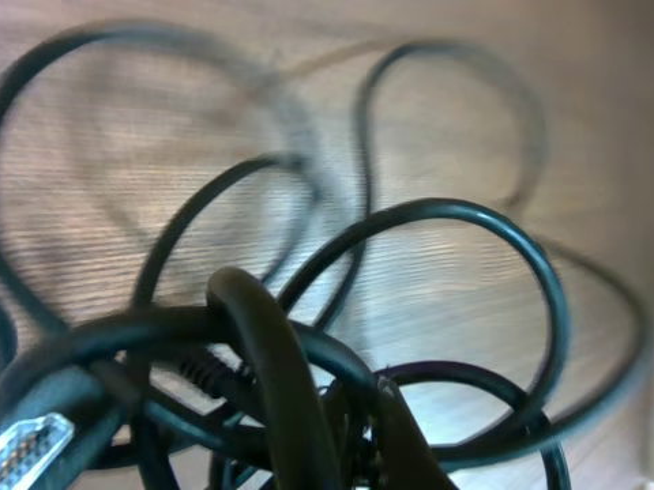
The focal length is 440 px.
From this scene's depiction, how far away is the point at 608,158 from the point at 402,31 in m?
0.332

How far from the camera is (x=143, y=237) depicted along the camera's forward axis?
186mm

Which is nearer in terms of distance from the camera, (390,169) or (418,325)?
(390,169)

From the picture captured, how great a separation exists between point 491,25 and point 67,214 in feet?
0.970

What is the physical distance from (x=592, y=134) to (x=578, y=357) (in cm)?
24.0

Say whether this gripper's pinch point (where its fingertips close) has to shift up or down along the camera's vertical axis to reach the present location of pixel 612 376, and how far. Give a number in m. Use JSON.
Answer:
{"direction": "down", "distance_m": 0.135}

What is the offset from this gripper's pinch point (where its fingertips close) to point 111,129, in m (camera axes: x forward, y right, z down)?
(0.081, -0.090, -0.078)

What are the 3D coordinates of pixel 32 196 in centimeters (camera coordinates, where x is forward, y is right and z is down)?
(16.3, -10.2, -1.7)

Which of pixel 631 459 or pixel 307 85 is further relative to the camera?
pixel 631 459

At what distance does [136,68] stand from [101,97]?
0.018 meters

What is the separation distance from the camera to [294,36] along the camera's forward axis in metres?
0.218

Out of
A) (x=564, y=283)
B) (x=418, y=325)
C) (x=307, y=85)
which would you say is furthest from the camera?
(x=564, y=283)

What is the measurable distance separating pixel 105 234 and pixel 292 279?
0.085 metres

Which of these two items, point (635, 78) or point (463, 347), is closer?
point (463, 347)

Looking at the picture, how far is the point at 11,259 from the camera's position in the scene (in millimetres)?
162

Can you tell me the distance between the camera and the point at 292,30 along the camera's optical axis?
217mm

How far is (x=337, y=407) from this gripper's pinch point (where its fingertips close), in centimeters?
1.7

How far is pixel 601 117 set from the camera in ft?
1.437

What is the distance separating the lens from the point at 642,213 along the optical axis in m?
0.540

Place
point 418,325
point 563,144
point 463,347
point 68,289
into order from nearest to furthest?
point 68,289
point 418,325
point 463,347
point 563,144

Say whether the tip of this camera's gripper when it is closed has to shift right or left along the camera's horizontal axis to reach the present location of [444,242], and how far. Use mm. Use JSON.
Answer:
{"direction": "right", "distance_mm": 74}

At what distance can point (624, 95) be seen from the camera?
470mm

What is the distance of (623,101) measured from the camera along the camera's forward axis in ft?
1.537

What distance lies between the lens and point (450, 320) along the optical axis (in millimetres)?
314

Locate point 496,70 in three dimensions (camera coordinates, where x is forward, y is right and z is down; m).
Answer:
(0.320, 0.127, -0.131)

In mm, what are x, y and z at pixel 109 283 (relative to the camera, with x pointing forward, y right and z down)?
(181, -84, 15)

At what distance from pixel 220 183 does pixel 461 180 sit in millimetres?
177
